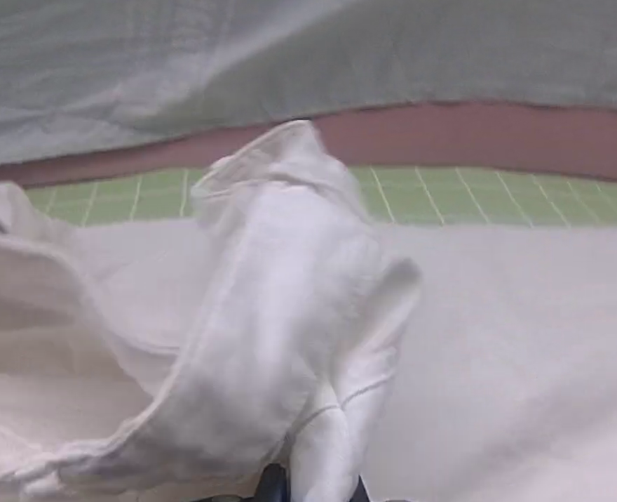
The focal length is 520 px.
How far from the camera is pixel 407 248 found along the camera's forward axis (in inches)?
13.15

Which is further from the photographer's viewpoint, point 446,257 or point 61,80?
point 61,80

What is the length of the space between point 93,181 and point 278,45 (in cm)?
18.9

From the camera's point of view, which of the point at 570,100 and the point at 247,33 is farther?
the point at 570,100

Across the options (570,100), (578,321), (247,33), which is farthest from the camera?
(570,100)

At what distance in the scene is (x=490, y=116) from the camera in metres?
0.453

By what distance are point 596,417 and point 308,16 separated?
1.113ft

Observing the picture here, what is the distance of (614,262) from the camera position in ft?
1.074

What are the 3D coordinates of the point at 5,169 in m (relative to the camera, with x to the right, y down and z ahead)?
(-0.271, -0.086, 0.414)

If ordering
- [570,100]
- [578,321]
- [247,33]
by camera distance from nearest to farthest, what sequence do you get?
1. [578,321]
2. [247,33]
3. [570,100]

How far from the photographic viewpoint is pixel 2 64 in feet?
1.237

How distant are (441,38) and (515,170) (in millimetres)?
150

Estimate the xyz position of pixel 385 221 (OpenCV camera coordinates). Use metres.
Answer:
(0.055, -0.022, 0.370)

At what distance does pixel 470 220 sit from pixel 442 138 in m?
0.097

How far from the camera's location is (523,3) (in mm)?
379

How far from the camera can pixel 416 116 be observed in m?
0.445

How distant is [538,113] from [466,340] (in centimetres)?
29.1

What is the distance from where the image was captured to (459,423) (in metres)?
0.236

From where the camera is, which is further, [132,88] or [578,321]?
[132,88]

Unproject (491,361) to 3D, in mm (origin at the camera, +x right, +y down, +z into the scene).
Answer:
(99, 57, 265)

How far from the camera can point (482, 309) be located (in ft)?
0.960

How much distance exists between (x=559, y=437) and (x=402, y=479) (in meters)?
0.088

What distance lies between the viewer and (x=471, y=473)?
213mm
